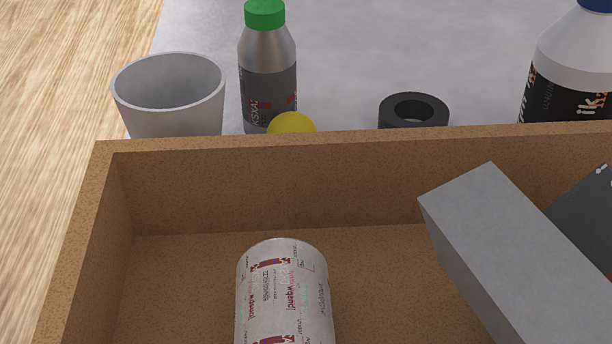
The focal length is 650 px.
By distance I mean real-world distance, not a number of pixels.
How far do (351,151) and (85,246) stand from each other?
166 mm

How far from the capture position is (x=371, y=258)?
0.425m

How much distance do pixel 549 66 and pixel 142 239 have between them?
29.3 centimetres

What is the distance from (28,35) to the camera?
2.447 metres

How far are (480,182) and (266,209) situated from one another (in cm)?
16.0

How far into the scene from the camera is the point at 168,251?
43.1 cm

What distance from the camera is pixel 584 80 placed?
41.7 cm

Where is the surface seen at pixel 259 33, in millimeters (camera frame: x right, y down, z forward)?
(-34, -100, 475)

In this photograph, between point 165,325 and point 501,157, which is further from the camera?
point 501,157

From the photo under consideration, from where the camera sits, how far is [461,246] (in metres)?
0.297

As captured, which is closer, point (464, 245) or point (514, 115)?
point (464, 245)

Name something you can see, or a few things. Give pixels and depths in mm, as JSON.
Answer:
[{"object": "bottle", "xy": [266, 65], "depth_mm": 483}, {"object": "cup", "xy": [171, 91], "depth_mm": 499}]

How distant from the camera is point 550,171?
427mm

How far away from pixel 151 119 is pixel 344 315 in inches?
7.01

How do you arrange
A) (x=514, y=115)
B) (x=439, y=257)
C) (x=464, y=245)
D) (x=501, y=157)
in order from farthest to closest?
(x=514, y=115), (x=501, y=157), (x=439, y=257), (x=464, y=245)

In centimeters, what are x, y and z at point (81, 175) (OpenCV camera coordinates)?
(-62.1, 0.9, 181.1)

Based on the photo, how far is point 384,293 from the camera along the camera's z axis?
0.402 m

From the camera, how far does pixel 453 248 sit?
298 mm
